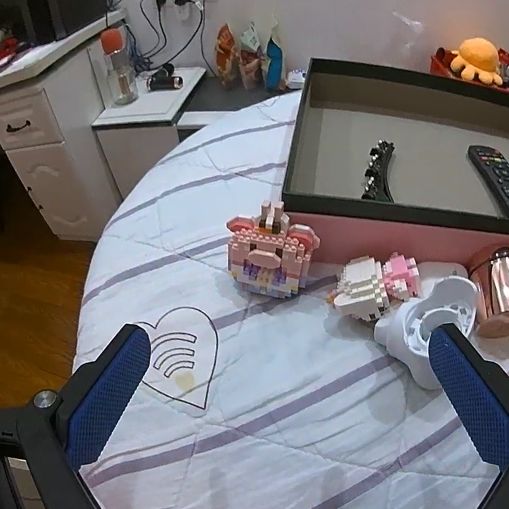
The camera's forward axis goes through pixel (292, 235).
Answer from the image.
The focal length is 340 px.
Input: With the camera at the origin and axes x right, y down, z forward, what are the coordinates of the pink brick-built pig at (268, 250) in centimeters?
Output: (-1.0, 1.2, 19.7)
